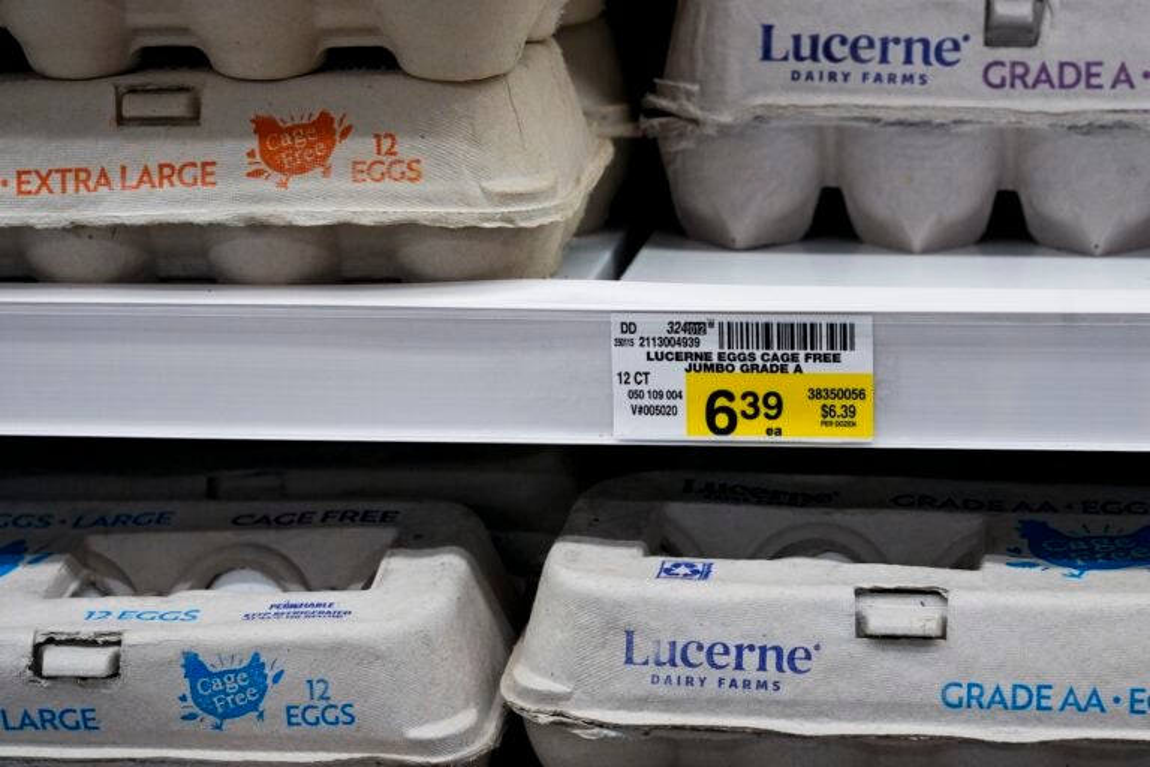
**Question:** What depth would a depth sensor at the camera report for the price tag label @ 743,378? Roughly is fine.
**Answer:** 0.58 meters.

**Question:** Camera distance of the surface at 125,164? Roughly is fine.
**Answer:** 0.60 meters.

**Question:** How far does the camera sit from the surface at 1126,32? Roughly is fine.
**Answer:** 0.64 meters.

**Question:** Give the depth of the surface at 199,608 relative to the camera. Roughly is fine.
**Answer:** 0.62 meters.

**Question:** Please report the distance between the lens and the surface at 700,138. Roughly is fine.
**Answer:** 0.68 meters.

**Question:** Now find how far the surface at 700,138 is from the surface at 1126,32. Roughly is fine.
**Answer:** 0.13 meters.

